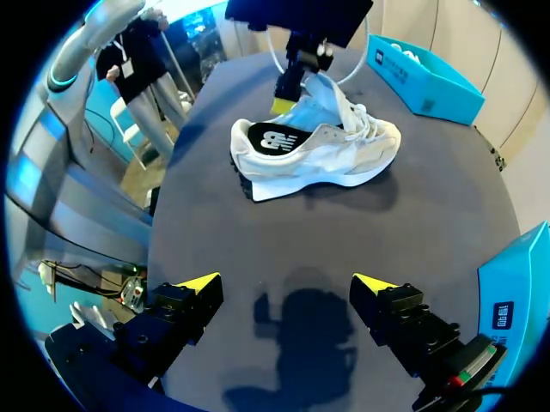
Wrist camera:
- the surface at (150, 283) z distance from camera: 25.4 cm.
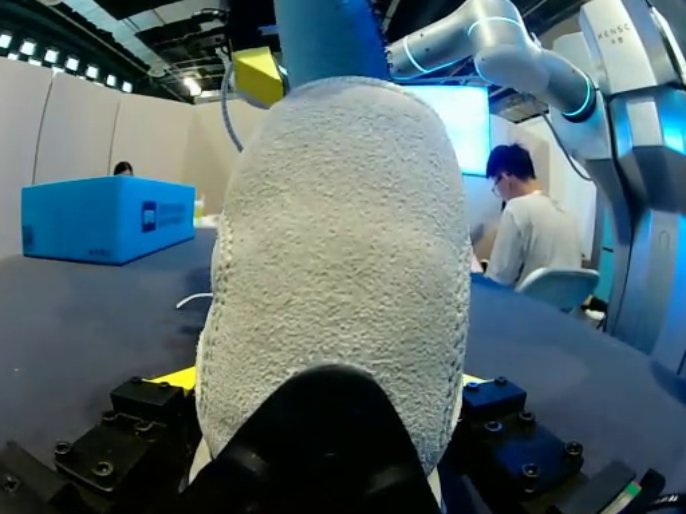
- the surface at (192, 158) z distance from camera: 233.1 cm.
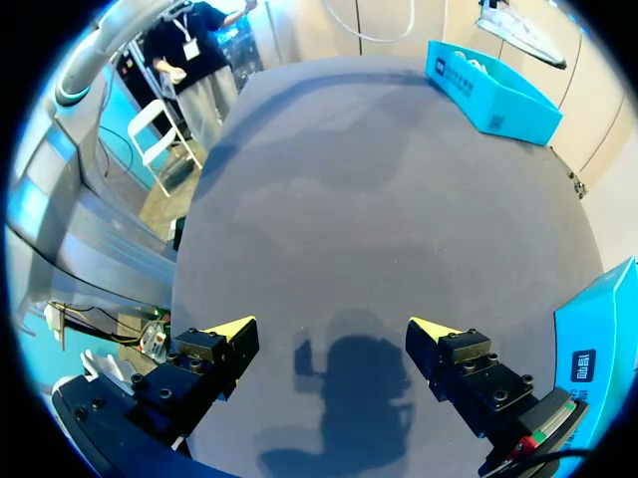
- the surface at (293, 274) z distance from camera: 27.1 cm.
